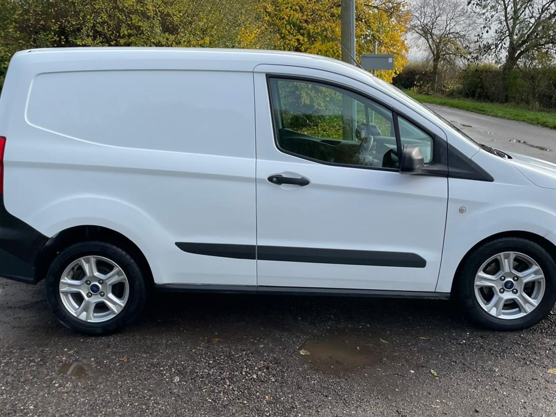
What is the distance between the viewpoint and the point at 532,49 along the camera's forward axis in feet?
86.0

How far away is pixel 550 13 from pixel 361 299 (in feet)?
87.3

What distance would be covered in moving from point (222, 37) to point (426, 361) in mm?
8030

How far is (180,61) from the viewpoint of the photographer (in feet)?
12.3

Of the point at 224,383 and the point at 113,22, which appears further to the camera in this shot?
the point at 113,22

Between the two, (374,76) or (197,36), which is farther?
(197,36)

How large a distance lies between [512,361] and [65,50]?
3759 millimetres

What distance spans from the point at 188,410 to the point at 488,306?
226 cm

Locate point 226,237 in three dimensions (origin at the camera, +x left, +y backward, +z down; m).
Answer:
(0.36, -3.84, 0.20)

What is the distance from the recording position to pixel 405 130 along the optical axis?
3.79 metres

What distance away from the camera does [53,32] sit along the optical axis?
916 centimetres

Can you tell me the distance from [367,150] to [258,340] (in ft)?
5.12

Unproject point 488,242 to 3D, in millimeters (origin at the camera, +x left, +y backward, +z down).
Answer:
(-1497, -3840, 241)

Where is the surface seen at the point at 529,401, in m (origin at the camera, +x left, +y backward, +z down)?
(-1.47, -3.20, 1.13)

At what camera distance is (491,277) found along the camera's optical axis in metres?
3.91

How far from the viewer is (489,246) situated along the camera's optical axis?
151 inches

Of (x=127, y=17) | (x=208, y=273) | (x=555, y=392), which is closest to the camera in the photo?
(x=555, y=392)

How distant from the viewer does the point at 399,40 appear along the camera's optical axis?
46.5ft

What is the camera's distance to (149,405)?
10.3ft

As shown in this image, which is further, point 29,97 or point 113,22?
point 113,22

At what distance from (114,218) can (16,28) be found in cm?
727

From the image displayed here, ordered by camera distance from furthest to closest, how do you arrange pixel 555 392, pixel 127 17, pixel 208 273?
pixel 127 17
pixel 208 273
pixel 555 392

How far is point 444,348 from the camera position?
379cm
